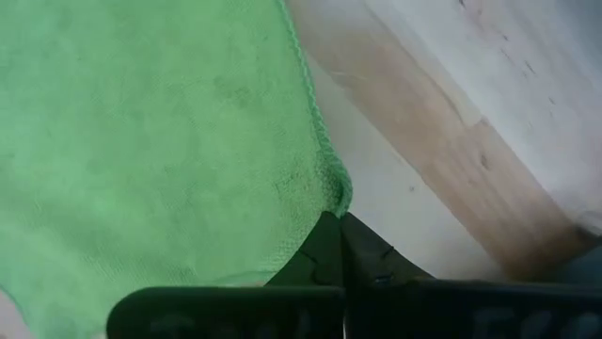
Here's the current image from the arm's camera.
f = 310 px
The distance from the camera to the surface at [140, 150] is 0.17 m.
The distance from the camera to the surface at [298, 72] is 0.15 m.
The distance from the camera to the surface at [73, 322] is 0.21 m.
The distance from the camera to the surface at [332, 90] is 0.16 m.
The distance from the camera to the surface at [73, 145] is 0.18 m.
